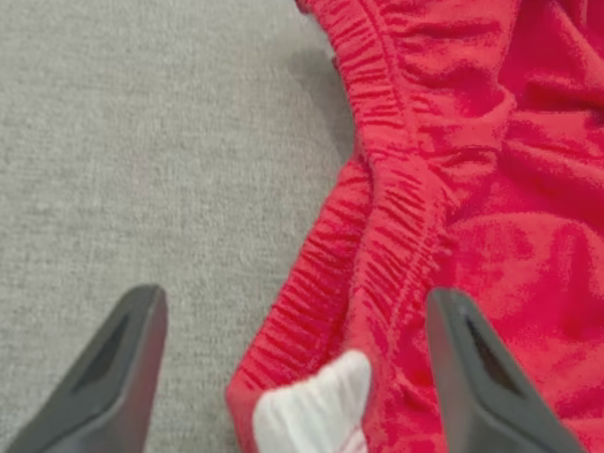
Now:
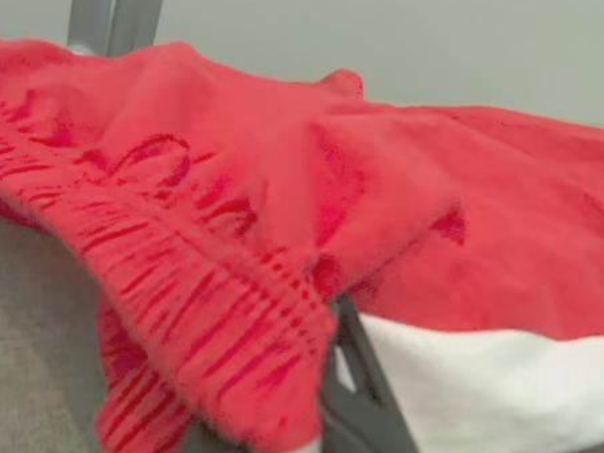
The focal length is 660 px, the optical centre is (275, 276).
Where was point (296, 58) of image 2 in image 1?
out of view
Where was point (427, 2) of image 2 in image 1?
out of view
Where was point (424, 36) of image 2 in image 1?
out of view
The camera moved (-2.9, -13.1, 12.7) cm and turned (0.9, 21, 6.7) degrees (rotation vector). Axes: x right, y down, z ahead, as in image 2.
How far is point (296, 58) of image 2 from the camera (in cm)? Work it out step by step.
Same point in image 1: out of view, so can't triangulate
Depth by eye ≈ 66.3 cm
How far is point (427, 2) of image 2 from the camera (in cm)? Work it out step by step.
Same point in image 1: out of view, so can't triangulate
Depth by eye ≈ 67.7 cm
